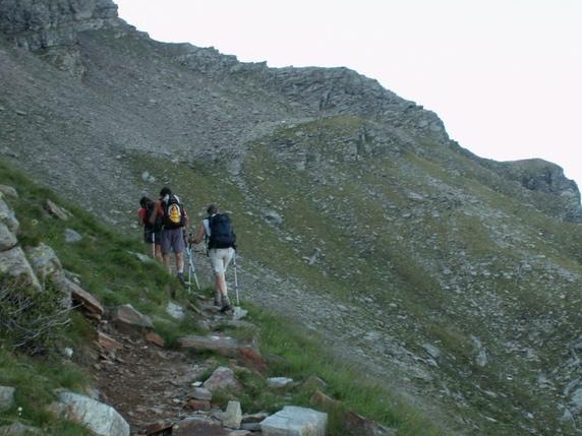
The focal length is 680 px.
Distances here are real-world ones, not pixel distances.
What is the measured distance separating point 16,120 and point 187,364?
91.2 ft

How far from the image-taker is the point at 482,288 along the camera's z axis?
3084cm

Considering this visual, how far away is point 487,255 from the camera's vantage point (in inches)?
1285

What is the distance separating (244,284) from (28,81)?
23225mm

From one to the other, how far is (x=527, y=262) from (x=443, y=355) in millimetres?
9773

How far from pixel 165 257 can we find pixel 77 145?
19259mm

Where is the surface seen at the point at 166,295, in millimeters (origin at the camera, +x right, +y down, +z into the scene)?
(-2598, 1612, 14159)

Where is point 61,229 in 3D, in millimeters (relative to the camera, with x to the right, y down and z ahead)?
(-5191, 253, 15401)

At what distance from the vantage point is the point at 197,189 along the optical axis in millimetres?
34418

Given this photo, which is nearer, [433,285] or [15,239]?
[15,239]

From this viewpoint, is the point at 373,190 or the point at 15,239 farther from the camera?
the point at 373,190

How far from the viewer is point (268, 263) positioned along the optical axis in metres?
28.6

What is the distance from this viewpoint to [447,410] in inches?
794

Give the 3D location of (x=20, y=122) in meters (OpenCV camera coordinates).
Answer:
(-13.68, -4.84, 34.49)

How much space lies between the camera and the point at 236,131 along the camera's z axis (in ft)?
146

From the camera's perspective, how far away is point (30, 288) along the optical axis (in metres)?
8.91

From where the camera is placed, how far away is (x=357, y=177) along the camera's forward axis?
39756mm

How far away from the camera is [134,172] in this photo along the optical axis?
34.3 m

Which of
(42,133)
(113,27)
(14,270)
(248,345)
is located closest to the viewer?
(14,270)

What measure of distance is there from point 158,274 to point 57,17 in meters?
41.0

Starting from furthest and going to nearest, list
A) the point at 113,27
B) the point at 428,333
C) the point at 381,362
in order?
the point at 113,27
the point at 428,333
the point at 381,362

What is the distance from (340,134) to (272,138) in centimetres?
442

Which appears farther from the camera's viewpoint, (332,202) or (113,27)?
(113,27)
